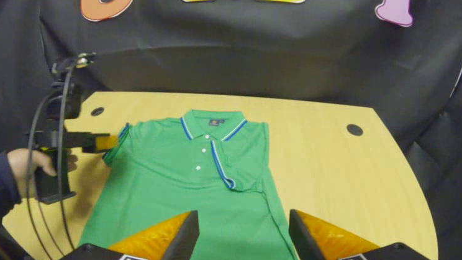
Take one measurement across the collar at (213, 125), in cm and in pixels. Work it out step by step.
True span ≈ 16.6 cm
Endpoints: (181, 124), (242, 126)
Apparent span = √((242 − 181)² + (126 − 124)²) = 61 px
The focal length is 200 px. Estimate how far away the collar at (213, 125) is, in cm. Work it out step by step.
Depth = focal length × true span / apparent span = 200 × 16.6 / 61 = 54.4 cm
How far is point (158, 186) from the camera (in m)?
0.362
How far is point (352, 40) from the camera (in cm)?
48.0
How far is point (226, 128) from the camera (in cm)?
52.5
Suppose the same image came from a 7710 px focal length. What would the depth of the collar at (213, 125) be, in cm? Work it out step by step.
Depth = focal length × true span / apparent span = 7710 × 16.6 / 61 = 2098.1 cm
